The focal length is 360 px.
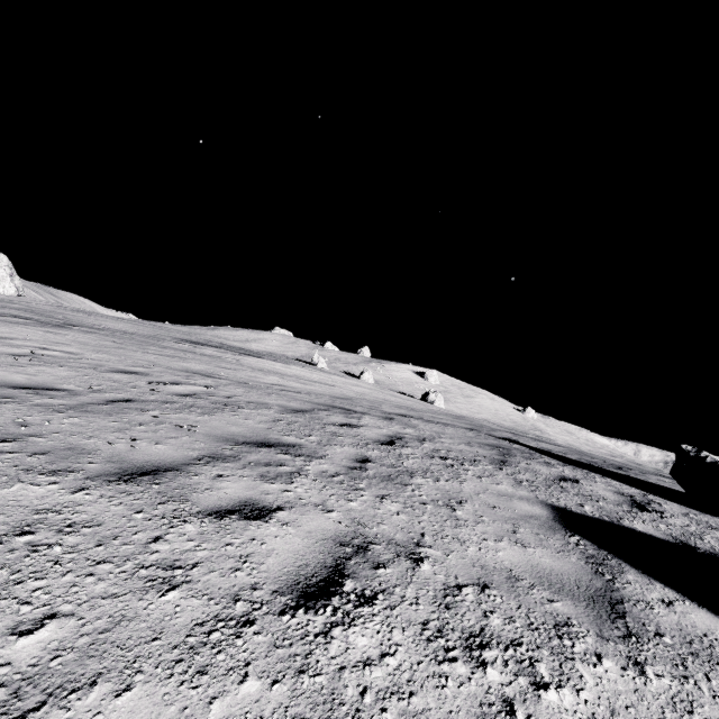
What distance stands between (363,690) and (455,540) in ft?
5.92

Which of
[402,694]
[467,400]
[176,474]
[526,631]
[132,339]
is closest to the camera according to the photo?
[402,694]

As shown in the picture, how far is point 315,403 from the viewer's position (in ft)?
29.0

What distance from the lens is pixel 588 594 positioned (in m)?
2.88

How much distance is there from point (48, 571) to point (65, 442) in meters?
2.20

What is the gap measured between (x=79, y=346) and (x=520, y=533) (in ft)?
38.1

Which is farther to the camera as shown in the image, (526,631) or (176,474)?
(176,474)

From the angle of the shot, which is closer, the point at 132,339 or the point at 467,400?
the point at 132,339

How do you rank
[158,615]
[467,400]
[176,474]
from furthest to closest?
[467,400] > [176,474] > [158,615]

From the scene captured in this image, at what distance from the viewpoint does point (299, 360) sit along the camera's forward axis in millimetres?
66688

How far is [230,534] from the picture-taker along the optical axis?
2725mm

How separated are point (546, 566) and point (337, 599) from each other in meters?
2.04

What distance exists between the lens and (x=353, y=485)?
13.6 ft

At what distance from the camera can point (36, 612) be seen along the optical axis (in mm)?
1830

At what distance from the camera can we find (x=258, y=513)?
310 centimetres

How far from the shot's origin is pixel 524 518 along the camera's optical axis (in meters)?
4.21

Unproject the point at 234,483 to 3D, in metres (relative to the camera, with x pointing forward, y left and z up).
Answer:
(3.59, 1.25, -1.24)

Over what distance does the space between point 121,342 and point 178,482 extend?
39.6 ft

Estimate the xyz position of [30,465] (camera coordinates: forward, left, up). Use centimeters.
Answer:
(316, 289, -93)

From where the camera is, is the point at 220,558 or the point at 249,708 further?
the point at 220,558

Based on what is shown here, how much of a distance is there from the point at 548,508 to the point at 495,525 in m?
1.36

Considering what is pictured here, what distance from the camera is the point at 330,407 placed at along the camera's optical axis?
29.0 feet

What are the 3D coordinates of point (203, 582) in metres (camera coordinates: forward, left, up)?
(2.22, 0.96, -1.38)
